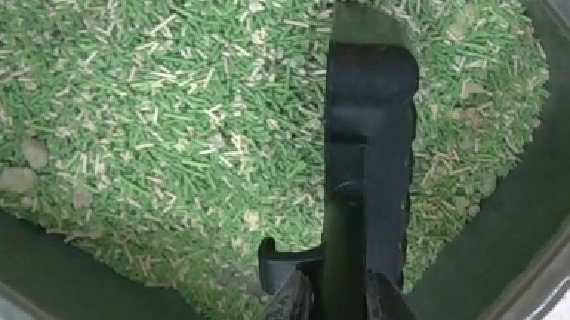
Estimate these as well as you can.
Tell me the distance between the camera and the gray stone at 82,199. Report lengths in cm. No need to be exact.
27 cm
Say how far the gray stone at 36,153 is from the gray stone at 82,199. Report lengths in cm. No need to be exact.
3 cm
